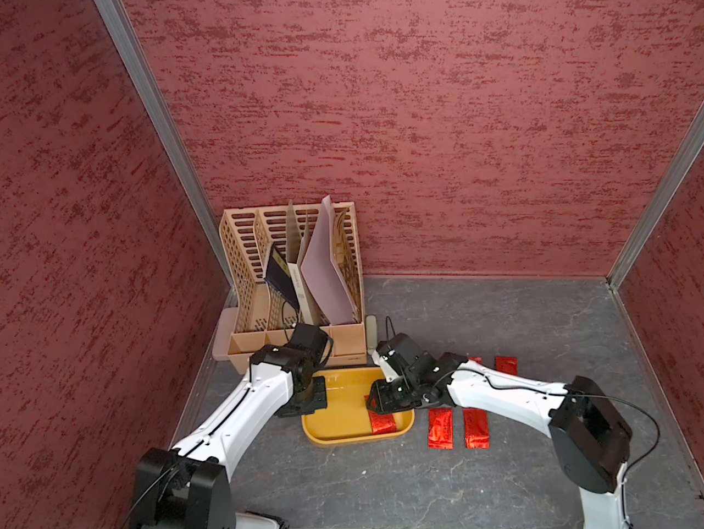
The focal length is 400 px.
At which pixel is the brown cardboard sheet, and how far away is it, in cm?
(292, 221), 101.9 cm
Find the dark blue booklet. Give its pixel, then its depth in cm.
(276, 276), 99.9 cm
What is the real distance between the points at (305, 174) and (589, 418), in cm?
83.8
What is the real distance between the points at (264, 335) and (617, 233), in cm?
101.3
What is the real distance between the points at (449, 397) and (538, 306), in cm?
63.3
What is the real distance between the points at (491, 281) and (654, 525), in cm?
71.9
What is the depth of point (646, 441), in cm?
91.6
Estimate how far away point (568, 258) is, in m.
1.222
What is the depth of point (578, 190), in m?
1.036
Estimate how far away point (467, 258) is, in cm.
122.2
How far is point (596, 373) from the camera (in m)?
1.029
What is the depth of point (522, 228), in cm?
113.0
